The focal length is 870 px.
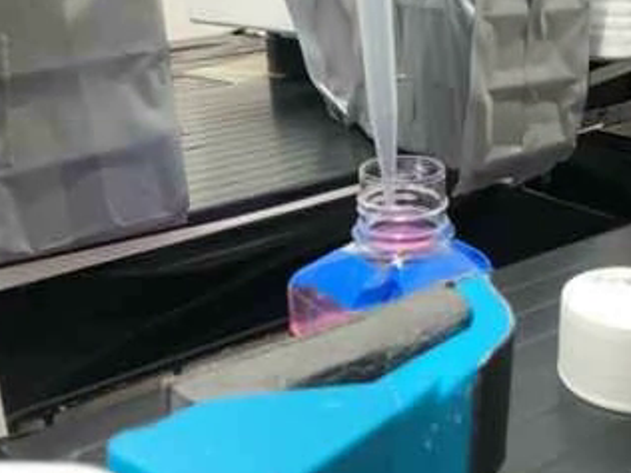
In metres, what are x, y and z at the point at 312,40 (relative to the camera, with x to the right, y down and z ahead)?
(-0.002, -0.124, 0.545)

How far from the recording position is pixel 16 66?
1.096 ft

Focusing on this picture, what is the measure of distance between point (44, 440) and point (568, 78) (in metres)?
0.33

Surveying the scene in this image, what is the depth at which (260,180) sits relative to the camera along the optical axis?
17.38 inches

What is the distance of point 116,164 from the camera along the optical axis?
36.4 centimetres

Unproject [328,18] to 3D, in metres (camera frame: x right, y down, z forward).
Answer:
(0.008, -0.135, 0.533)

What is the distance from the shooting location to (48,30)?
0.34m

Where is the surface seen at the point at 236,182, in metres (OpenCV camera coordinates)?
(-0.039, -0.027, 0.440)

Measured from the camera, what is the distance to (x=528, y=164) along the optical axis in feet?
1.51

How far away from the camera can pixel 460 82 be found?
1.374ft

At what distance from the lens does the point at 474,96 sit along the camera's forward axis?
0.42m

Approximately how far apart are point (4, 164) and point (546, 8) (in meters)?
0.26

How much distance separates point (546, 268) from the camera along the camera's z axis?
1.046 feet

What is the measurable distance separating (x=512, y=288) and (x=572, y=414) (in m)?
0.08

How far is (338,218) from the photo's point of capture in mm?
467

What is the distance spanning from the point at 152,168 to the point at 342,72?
0.639 feet

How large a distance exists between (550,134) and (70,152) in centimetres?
24.7
